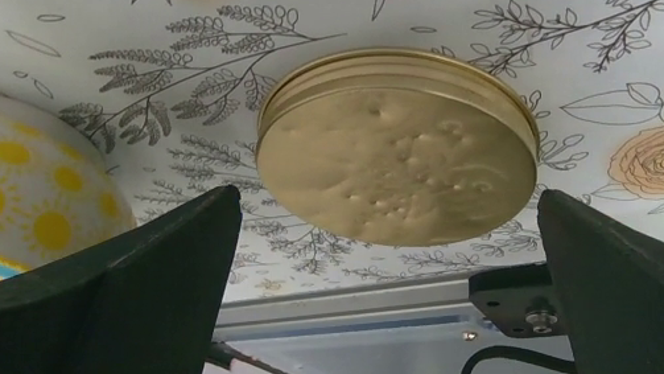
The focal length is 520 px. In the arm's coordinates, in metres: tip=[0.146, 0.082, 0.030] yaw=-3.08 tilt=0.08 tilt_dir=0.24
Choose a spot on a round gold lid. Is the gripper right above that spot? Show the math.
Round gold lid: at (398, 151)
Going straight down, the gripper lands at: (390, 181)
Gap right in the image ≈ 0.002 m
Gap up in the image ≈ 0.015 m
Image right, in the arm's axes = (cos(yaw), sin(yaw)) = (cos(-3.08), sin(-3.08)) = (-0.998, -0.062)
Image up, in the arm's axes = (-sin(yaw), cos(yaw)) = (0.062, -0.998)
Move = gap right × image right + gap up × image up = 0.002 × (-0.998, -0.062) + 0.015 × (0.062, -0.998) = (-0.001, -0.015) m
Goal = tip + move = (0.146, 0.082) + (-0.001, -0.015) = (0.145, 0.067) m
Length of the move = √((-0.001)² + (-0.015)²) = 0.015 m
Lined up (within 0.02 m)? 0.015 < 0.02, so yes
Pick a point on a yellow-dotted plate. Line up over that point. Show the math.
Yellow-dotted plate: at (23, 197)
Going straight down, the gripper lands at: (390, 181)
Gap right in the image ≈ -0.086 m
Gap up in the image ≈ 0.023 m, after correcting for the viewing angle (in raw pixels, the point is below the landing spot)
Image right, in the arm's axes = (cos(yaw), sin(yaw)) = (cos(-3.08), sin(-3.08)) = (-0.998, -0.062)
Image up, in the arm's axes = (-sin(yaw), cos(yaw)) = (0.062, -0.998)
Move = gap right × image right + gap up × image up = -0.086 × (-0.998, -0.062) + 0.023 × (0.062, -0.998) = (0.087, -0.018) m
Goal = tip + move = (0.146, 0.082) + (0.087, -0.018) = (0.233, 0.064) m
Length of the move = √(0.087² + (-0.018)²) = 0.089 m
Lined up already (within 0.02 m)? 0.089 ≥ 0.02, so no
